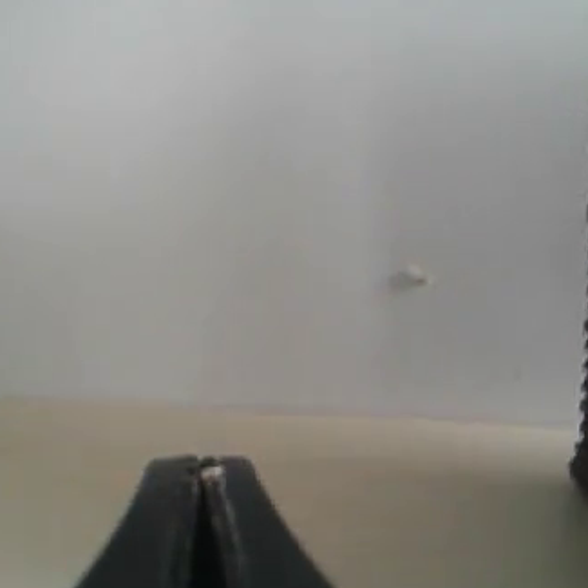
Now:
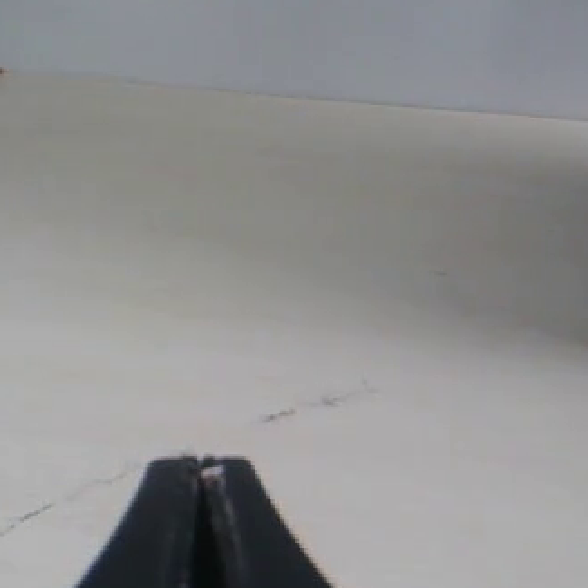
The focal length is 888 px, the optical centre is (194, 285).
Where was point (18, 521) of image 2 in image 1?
out of view
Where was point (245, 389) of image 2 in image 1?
out of view
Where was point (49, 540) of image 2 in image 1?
out of view
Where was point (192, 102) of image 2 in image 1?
[109, 416]
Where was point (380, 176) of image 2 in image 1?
[288, 486]
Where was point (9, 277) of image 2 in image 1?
out of view
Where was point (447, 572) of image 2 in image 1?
out of view
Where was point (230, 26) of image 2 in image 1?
[143, 346]
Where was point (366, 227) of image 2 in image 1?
hidden
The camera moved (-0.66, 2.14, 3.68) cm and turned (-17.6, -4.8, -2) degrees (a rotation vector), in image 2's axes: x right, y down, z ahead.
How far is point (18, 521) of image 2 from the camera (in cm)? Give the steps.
Same point in image 1: out of view, so can't triangulate
Depth by eye ≈ 32.4 cm
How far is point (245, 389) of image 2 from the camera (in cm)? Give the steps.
Same point in image 1: out of view, so can't triangulate
Depth by eye ≈ 38.8 cm
